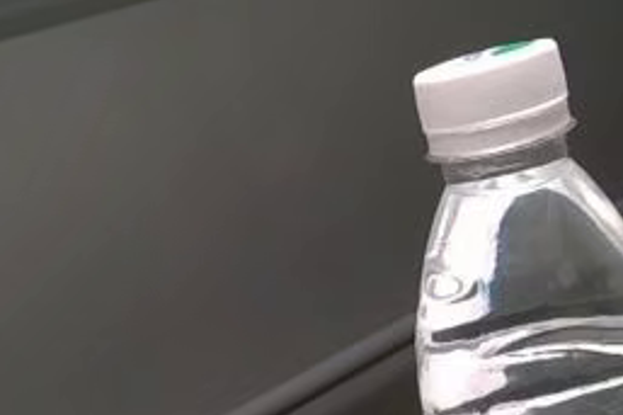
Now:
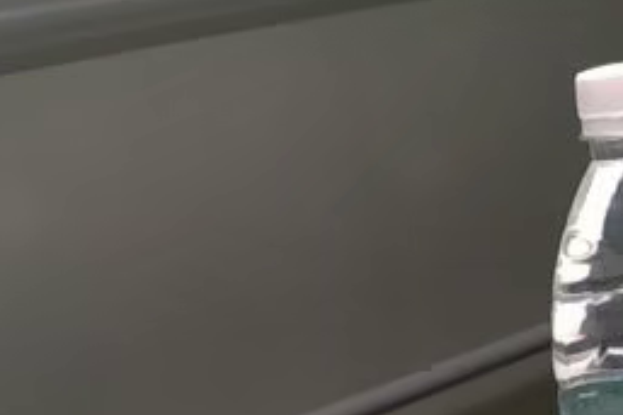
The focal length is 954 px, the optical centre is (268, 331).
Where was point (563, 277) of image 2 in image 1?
[429, 325]
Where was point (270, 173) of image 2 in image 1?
[119, 177]
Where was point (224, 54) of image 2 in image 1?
[51, 53]
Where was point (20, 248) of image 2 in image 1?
out of view
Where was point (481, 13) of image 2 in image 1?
out of view
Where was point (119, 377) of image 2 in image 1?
out of view
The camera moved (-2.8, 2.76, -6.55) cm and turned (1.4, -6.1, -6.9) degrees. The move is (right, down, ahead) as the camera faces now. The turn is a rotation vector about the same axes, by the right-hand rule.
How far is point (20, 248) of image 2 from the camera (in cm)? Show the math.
Match in image 1: out of view, so can't triangulate
Depth: about 82.8 cm
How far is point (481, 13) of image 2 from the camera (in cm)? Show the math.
Match in image 1: out of view, so can't triangulate
Depth: about 98.7 cm
